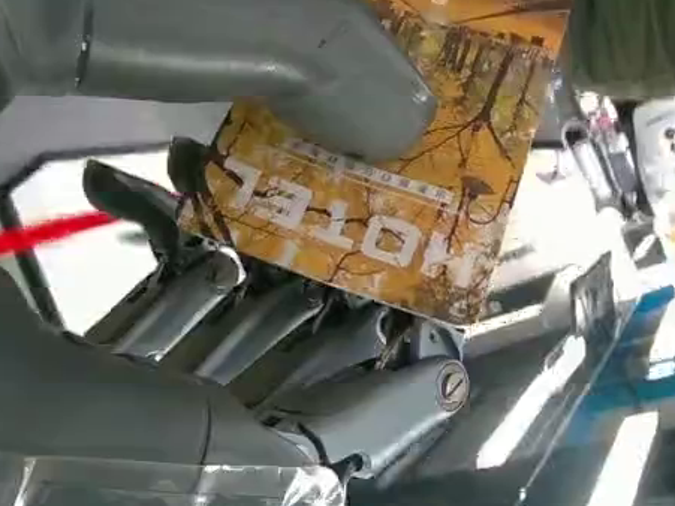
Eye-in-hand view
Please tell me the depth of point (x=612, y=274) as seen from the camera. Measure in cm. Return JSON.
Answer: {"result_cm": 515.9}
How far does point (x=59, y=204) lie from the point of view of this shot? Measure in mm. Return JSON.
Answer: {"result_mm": 3501}
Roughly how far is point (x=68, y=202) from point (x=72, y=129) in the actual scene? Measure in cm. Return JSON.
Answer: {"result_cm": 45.4}
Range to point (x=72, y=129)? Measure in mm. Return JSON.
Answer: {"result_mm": 3196}
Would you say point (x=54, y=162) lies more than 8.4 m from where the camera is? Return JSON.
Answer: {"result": false}
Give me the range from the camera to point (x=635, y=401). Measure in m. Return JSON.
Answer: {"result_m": 3.775}
